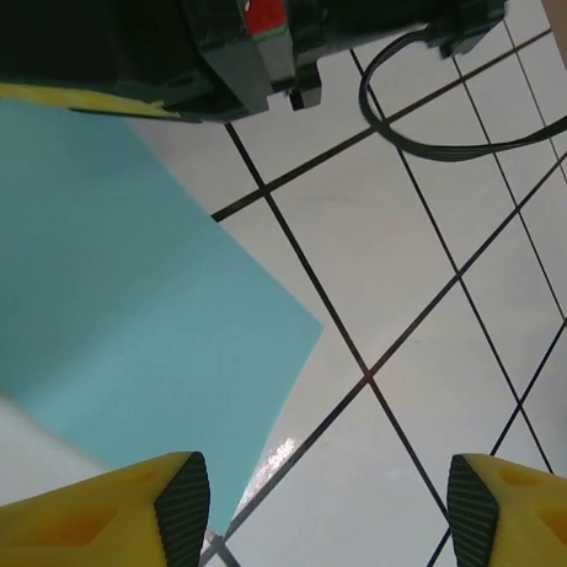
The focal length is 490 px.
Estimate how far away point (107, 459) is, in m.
0.16
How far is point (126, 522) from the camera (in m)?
0.07
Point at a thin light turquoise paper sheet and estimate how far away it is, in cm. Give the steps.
Position in the image: (90, 292)
Edge pixels: (20, 406), (164, 167)
Span in the image = √((164 − 20)² + (406 − 167)²) = 279 px
Physical span ≈ 9.5 cm
Depth = focal length × physical span / span in the image = 490 × 9.5 / 279 = 16.7 cm
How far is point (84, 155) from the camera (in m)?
0.17
